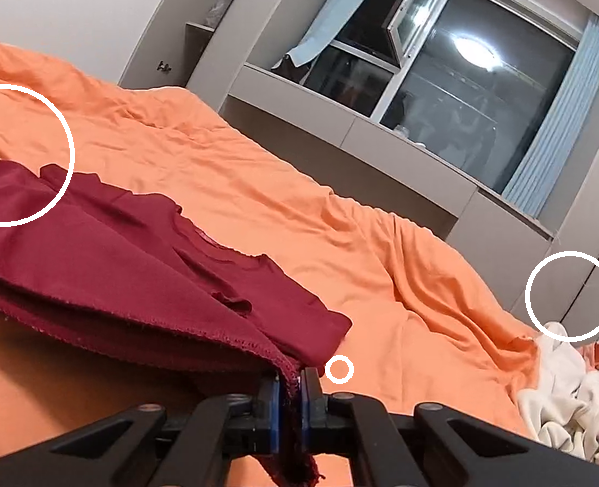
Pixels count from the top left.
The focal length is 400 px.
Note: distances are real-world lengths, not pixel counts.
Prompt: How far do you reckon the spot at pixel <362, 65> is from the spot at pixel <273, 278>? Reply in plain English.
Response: Around 245 centimetres.

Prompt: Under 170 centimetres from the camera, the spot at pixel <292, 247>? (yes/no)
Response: yes

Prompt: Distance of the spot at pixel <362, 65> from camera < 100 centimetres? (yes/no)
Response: no

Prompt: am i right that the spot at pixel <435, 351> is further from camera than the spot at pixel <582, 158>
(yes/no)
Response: no

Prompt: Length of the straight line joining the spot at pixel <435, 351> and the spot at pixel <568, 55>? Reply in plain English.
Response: Straight line: 285 centimetres.

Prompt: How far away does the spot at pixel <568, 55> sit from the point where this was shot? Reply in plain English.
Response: The depth is 222 centimetres.

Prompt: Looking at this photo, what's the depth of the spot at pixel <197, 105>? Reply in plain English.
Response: Looks like 148 centimetres.

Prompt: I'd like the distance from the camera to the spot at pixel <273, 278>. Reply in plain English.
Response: About 61 centimetres from the camera.

